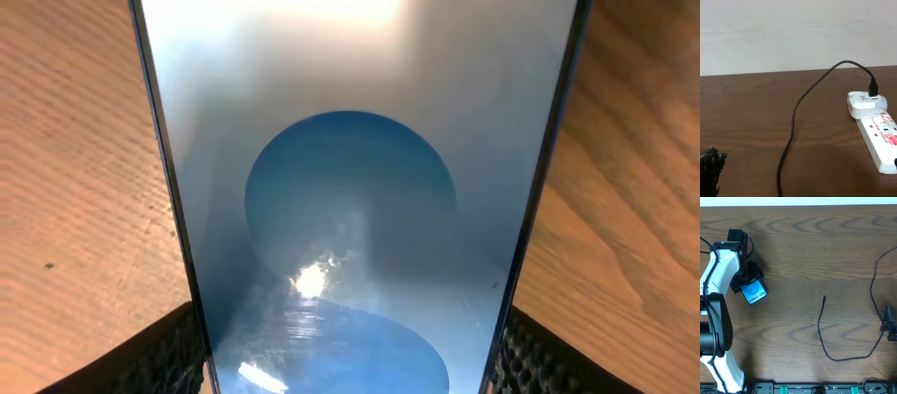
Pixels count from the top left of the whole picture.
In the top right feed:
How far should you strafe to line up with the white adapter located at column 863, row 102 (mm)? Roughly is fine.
109 millimeters to the right
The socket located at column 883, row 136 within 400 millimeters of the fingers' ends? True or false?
true
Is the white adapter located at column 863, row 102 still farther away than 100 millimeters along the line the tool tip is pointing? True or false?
true
